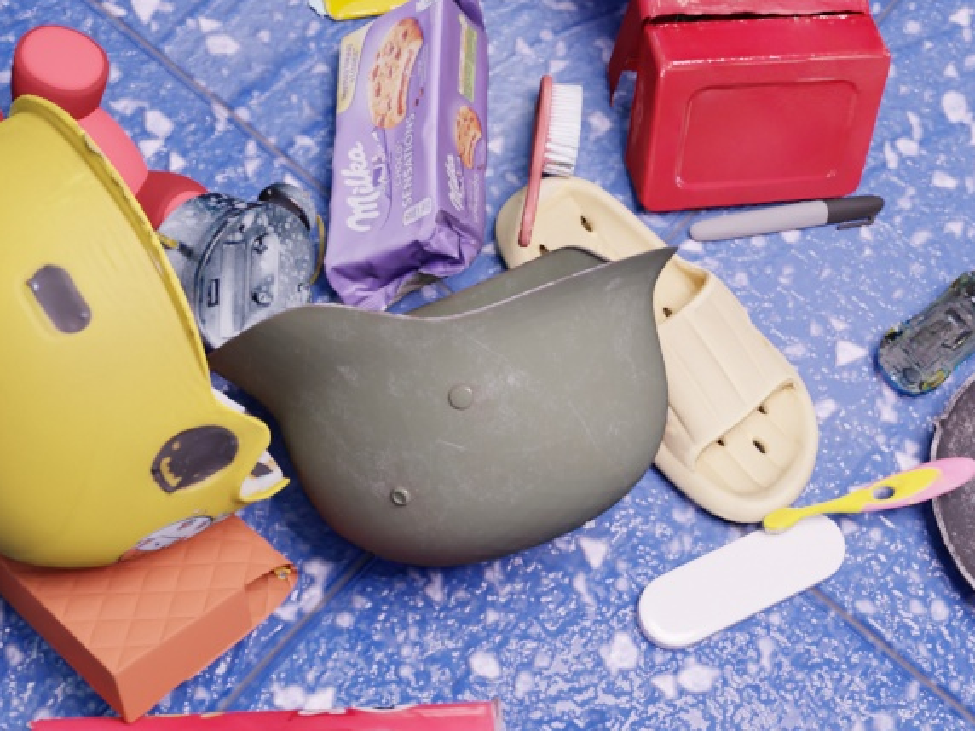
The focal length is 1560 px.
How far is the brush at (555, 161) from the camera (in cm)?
96.9
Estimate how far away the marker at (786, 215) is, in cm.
103.6
